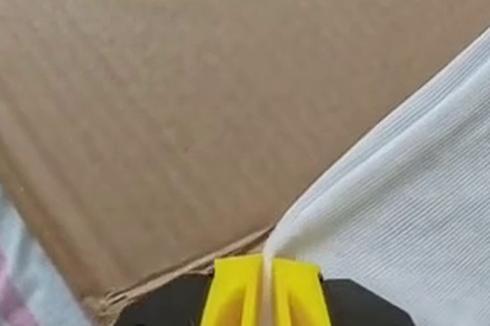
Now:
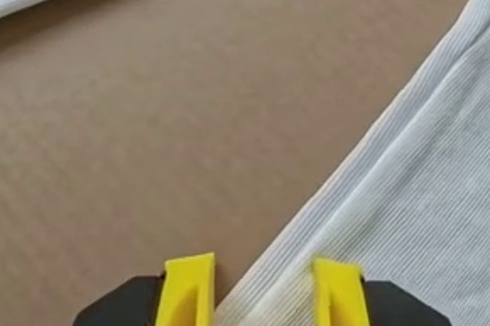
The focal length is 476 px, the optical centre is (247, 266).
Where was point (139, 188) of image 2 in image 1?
[327, 12]
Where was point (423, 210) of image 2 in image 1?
out of view
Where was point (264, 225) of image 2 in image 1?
[429, 59]
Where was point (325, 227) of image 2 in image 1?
[479, 68]
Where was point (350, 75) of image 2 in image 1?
out of view
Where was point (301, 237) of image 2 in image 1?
[461, 71]
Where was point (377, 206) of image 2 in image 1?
out of view
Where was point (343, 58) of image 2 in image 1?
out of view
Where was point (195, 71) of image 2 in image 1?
out of view
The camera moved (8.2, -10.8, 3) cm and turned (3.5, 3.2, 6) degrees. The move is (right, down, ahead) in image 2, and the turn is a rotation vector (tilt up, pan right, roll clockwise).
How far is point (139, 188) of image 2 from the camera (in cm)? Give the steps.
In image 1: (327, 12)
Lens distortion: too large to triangulate
Depth ≈ 26.7 cm
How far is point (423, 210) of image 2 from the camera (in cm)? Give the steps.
In image 1: out of view, so can't triangulate
Depth ≈ 28.2 cm
